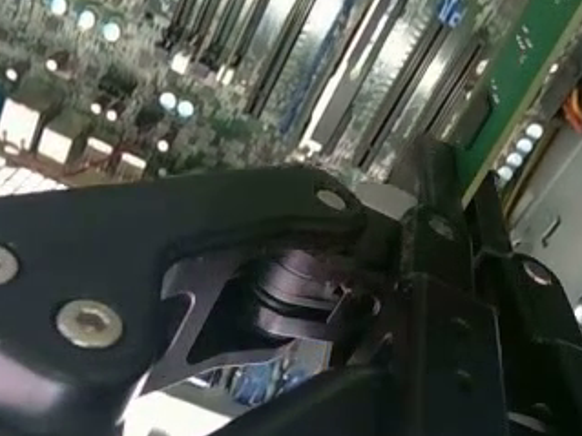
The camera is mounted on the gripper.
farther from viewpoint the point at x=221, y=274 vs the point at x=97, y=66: the point at x=97, y=66
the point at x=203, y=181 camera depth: 10 centimetres
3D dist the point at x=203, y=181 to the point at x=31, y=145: 29 centimetres
